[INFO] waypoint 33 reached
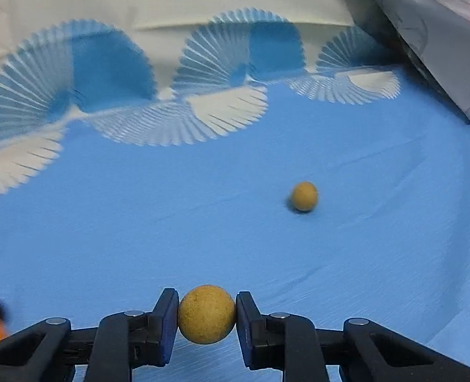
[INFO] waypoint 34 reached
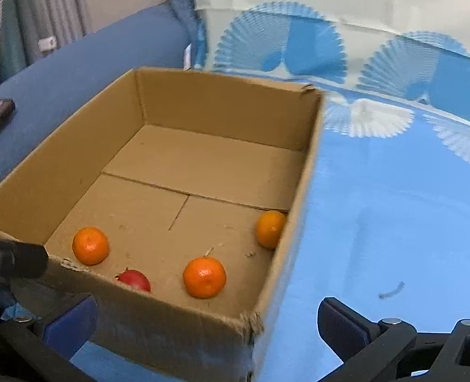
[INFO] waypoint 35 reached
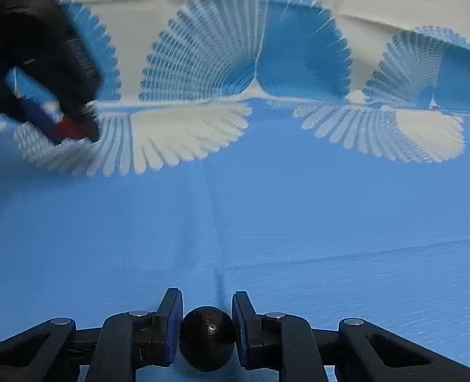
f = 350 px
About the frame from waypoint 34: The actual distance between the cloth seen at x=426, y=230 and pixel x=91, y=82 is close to 0.507 m.
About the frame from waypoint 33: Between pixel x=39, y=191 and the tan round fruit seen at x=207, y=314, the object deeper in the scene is pixel x=39, y=191.
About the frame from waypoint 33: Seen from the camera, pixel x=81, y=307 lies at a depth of 0.228 m.
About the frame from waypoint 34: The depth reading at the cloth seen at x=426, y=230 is 0.425 m.
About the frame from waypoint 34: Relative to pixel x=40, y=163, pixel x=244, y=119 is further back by 0.148 m.
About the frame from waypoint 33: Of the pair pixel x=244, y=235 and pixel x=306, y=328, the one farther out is pixel x=244, y=235.
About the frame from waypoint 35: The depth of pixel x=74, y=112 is 0.226 m.
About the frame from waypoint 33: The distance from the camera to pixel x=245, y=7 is 0.548 m.
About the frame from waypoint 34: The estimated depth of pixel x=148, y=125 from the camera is 0.560 m.
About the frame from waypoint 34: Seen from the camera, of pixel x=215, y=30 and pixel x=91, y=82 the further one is pixel x=215, y=30.
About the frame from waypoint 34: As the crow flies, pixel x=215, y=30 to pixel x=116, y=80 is 0.309 m.
